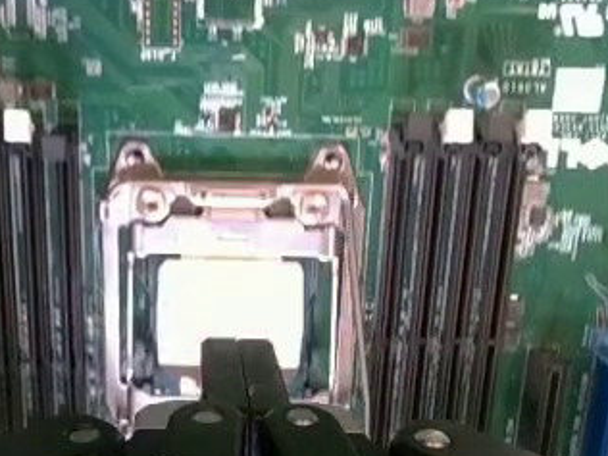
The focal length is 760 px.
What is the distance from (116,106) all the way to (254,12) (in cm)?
4.7

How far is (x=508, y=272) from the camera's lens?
9.21 inches

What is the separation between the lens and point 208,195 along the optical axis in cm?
21.4

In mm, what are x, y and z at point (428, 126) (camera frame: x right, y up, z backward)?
(31, 26, -200)

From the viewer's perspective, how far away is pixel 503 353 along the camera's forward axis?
0.249 meters

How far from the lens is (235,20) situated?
0.203 meters

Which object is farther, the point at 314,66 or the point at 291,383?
the point at 291,383

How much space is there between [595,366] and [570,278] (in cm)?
3.1

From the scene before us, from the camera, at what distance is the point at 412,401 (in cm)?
24.7

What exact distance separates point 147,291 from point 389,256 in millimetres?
72

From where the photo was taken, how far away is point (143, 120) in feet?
0.690

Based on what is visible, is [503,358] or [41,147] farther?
[503,358]

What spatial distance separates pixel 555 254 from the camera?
23.8cm

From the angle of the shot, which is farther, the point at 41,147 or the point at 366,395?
the point at 366,395

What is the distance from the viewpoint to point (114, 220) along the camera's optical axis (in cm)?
21.6

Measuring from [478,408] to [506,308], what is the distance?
0.034 meters

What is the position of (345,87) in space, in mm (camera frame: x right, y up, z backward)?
(11, 39, -213)
